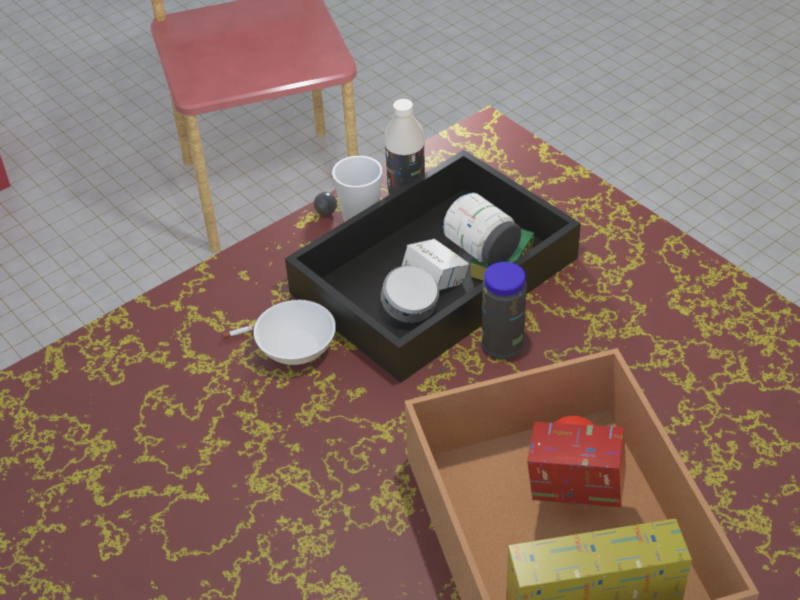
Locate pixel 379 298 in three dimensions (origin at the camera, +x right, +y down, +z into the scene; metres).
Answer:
(-0.032, -0.002, 1.958)

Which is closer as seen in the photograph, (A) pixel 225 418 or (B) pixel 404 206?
(A) pixel 225 418

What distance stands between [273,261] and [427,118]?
1.663 meters

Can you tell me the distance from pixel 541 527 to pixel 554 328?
364 millimetres

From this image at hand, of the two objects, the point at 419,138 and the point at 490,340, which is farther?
the point at 419,138

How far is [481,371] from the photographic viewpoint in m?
1.846

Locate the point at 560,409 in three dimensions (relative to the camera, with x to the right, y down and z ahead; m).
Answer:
(0.222, 0.152, 1.749)

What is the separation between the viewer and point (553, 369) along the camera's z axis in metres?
1.685

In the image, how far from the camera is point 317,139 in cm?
355.4

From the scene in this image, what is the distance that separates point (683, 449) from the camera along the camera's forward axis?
5.678ft

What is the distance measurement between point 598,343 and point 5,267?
1.876 m

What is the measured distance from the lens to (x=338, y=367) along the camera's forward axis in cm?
186.2

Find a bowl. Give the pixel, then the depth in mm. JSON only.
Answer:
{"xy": [294, 331], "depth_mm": 1911}

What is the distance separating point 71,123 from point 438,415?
2.306 metres

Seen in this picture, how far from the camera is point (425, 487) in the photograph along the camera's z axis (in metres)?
1.647

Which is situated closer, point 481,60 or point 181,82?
point 181,82

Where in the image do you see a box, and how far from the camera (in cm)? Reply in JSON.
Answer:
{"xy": [437, 262], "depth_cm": 193.2}

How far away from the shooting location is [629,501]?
1.669m

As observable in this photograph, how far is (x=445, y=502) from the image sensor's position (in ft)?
5.038
